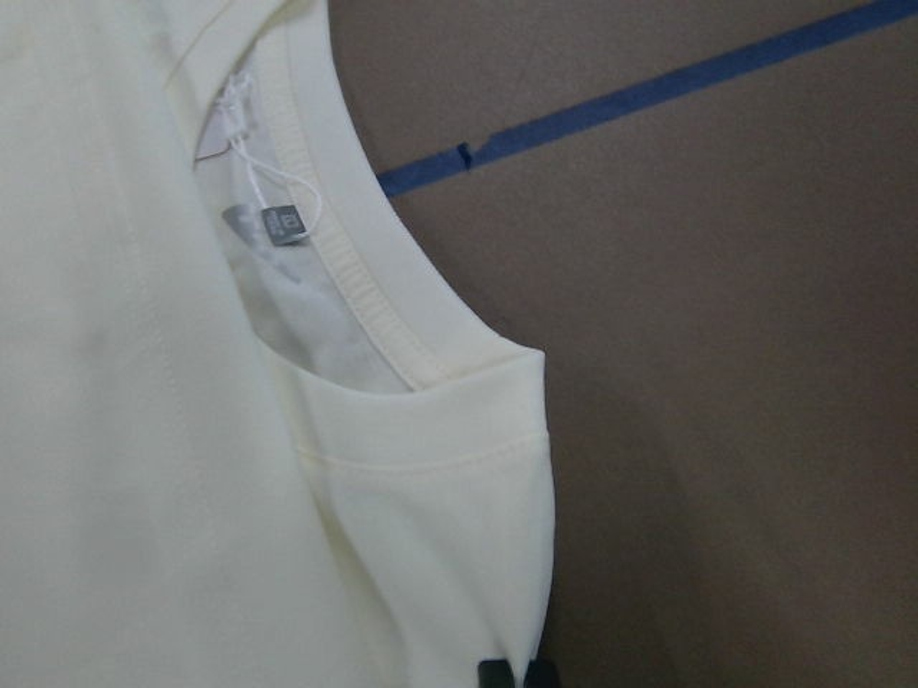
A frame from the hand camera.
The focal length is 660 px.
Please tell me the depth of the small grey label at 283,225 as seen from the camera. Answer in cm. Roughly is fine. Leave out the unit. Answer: 23
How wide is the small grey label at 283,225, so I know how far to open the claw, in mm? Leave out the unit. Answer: 12
